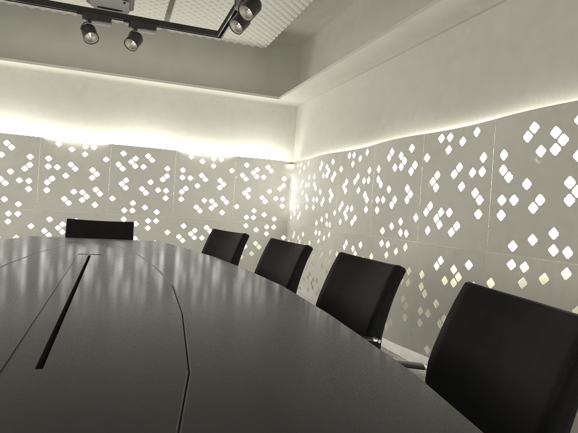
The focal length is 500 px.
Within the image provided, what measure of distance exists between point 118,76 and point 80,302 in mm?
3892

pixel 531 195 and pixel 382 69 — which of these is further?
pixel 382 69

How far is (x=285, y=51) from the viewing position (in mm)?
5336

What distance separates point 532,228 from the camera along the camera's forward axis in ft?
7.23

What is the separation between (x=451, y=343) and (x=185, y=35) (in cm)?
460

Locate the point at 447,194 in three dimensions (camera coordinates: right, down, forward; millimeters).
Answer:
(874, -120, 2753)

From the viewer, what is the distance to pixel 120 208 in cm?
472

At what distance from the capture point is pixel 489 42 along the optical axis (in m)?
2.62

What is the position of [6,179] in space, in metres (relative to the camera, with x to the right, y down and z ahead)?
(-2.48, -0.33, 4.39)

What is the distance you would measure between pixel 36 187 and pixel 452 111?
141 inches

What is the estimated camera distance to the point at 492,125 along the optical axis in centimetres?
246

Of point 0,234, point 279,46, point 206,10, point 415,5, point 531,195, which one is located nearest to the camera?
point 531,195

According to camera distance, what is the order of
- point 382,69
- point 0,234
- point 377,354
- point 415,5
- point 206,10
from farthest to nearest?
1. point 0,234
2. point 206,10
3. point 382,69
4. point 415,5
5. point 377,354

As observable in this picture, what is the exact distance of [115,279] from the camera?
1.50 meters

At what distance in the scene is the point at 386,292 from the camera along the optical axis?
1472 mm

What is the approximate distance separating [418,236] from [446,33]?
1.22 meters

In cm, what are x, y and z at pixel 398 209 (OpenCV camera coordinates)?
(71, -5, 325)

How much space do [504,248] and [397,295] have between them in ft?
3.15

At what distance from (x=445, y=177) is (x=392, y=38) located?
0.99 meters

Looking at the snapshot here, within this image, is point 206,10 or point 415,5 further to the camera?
point 206,10

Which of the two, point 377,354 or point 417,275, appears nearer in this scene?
point 377,354

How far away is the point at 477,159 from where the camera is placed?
8.38 ft

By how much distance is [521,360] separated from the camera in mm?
924
